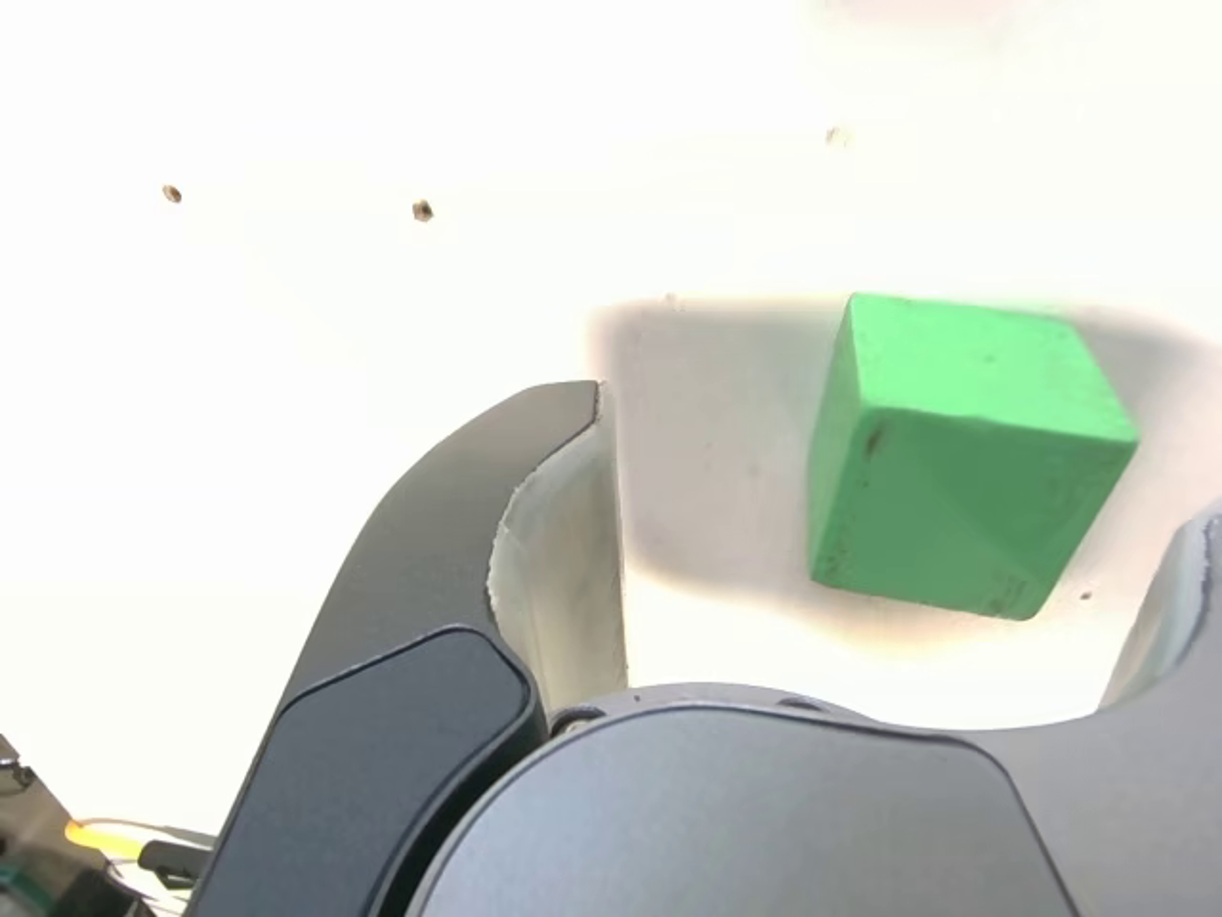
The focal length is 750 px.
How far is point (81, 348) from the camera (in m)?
0.20
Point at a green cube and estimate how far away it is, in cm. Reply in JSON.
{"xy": [974, 444], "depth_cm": 11.1}
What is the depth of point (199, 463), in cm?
21.2
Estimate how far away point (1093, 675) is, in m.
0.19
